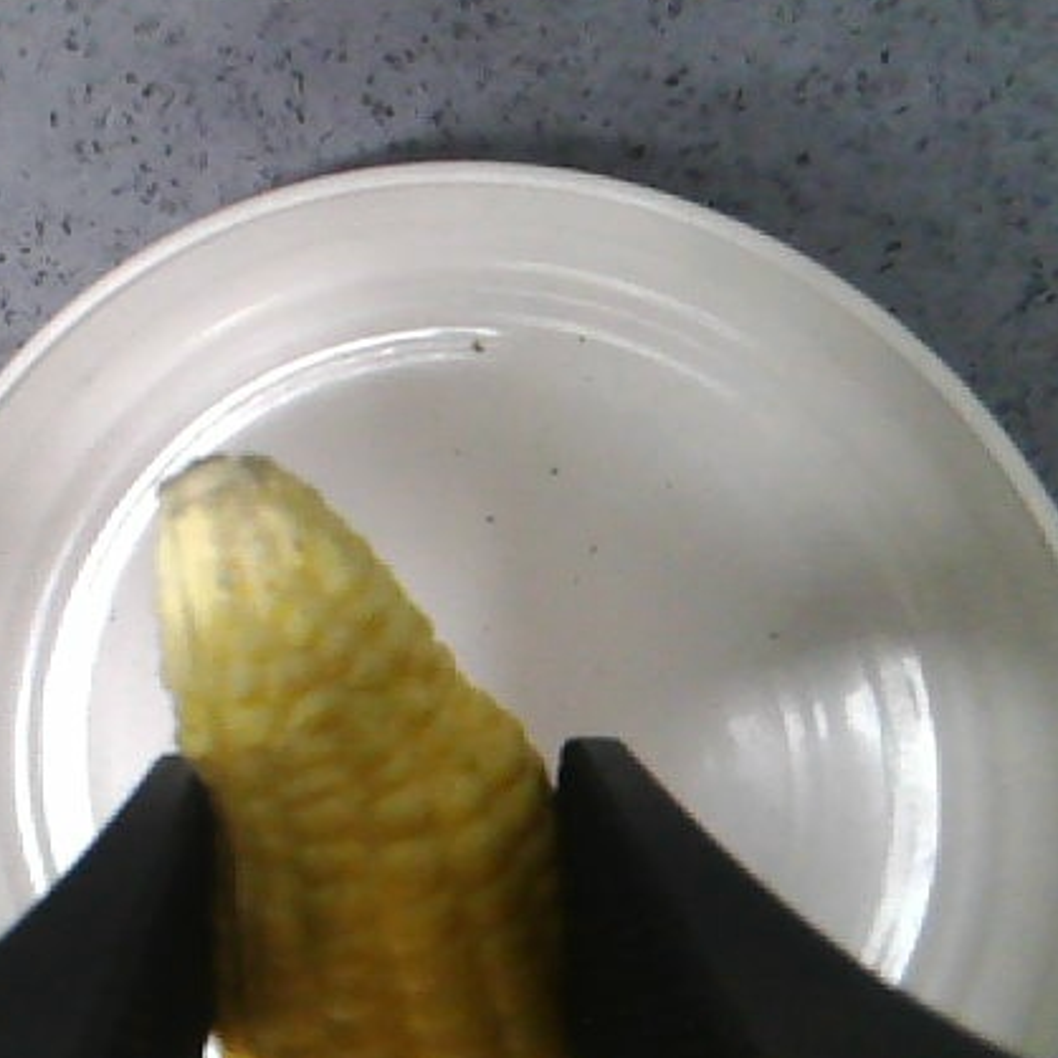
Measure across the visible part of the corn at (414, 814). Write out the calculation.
Physical size ≈ 2.9 cm
Opposite edges: (221, 843), (549, 794)
Size in the image = √((549 − 221)² + (843 − 794)²) = 332 px
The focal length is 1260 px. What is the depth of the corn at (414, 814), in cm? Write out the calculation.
Distance from the camera = focal length × physical size / size in the image = 1260 × 2.9 / 332 = 11.0 cm
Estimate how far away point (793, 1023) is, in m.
0.073
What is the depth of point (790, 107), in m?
0.200
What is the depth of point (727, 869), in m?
0.094
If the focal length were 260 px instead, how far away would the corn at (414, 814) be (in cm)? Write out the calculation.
Distance from the camera = focal length × physical size / size in the image = 260 × 2.9 / 332 = 2.3 cm
